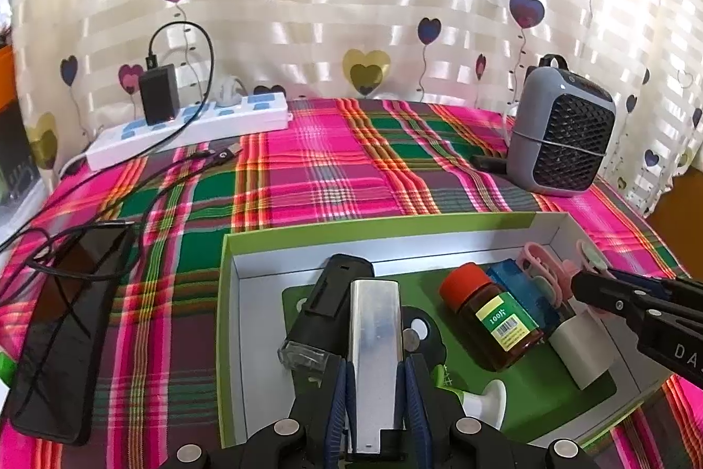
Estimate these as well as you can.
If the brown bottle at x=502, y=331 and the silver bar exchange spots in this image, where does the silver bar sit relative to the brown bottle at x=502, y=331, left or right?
right
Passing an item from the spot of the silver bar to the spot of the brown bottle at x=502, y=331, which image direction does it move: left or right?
right
